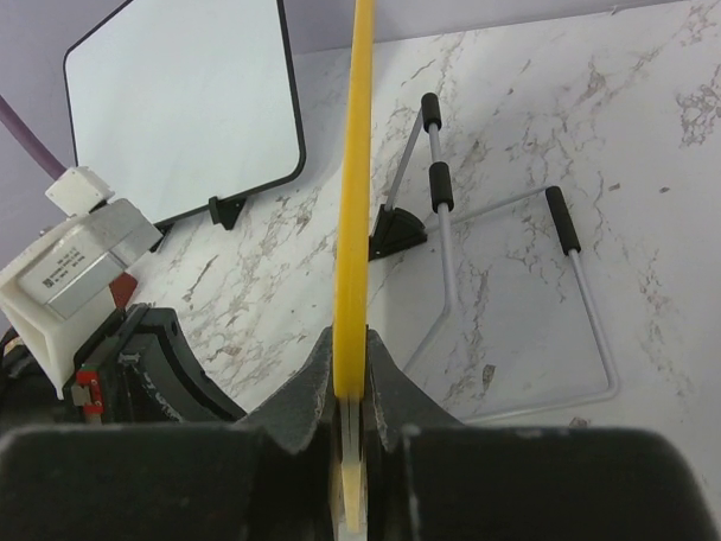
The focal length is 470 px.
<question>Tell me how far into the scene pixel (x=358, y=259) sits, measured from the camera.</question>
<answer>3.4 inches</answer>
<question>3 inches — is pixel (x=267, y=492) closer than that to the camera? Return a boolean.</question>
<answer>true</answer>
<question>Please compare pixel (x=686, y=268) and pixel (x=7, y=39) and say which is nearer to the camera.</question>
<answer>pixel (x=686, y=268)</answer>
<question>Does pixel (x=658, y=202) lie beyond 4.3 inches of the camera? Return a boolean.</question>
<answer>true</answer>
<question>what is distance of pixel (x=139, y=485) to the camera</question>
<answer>1.2 inches</answer>
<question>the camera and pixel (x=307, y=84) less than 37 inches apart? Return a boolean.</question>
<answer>true</answer>
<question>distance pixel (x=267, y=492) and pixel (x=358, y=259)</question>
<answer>2.0 inches</answer>
